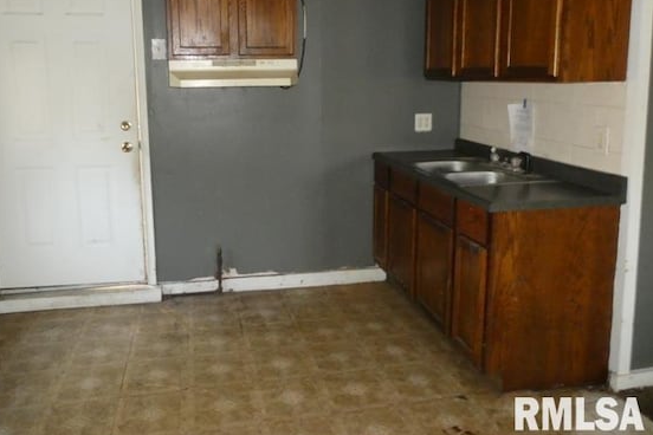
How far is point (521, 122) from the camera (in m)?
3.070
